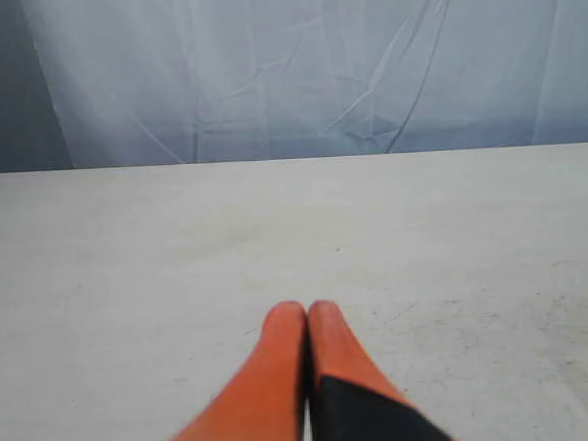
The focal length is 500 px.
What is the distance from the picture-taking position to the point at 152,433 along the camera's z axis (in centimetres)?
33.1

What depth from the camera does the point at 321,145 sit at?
74.6 cm

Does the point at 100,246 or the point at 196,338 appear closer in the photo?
the point at 196,338

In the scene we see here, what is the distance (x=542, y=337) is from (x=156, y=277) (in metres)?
0.329

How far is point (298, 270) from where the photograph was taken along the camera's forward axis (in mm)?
472

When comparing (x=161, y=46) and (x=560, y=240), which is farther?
(x=161, y=46)

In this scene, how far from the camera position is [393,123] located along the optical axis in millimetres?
737

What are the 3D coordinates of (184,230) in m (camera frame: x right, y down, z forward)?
(-0.118, 0.010, 0.544)

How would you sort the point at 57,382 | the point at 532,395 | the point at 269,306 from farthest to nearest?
1. the point at 269,306
2. the point at 57,382
3. the point at 532,395

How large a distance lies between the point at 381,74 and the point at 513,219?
285 mm

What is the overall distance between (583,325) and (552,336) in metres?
0.031

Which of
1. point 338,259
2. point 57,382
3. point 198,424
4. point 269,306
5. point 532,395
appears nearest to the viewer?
point 198,424

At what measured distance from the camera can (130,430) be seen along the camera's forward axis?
33.5cm

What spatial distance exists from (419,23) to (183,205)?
1.291ft

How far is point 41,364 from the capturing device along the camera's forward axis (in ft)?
1.274

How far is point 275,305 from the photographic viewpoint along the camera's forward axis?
42.8 centimetres

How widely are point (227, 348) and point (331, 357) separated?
31.6cm

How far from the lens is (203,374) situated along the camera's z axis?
0.370 m

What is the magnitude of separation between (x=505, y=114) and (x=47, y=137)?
0.660 m

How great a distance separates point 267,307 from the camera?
0.429m

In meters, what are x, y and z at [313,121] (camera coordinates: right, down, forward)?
(0.028, -0.144, 0.728)

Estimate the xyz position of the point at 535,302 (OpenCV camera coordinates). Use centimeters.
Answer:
(20.0, 6.8, 42.3)
